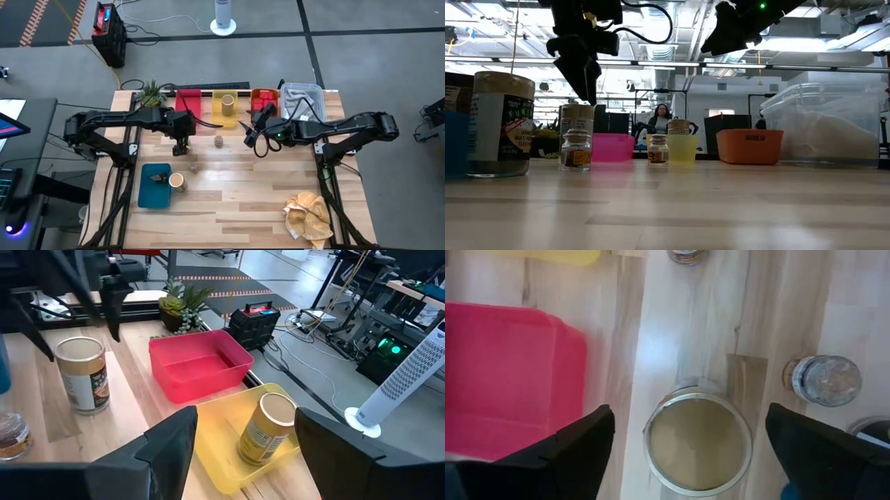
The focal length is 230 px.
Can you tell me how I should move the hand, sideways, vertically and forward or back, to get to the tan open-topped cylinder seen at <697, 441>? Answer in cm. Tell me briefly.
Answer:
Head 0.5 centimeters right, 2.0 centimeters down and 0.7 centimeters forward.
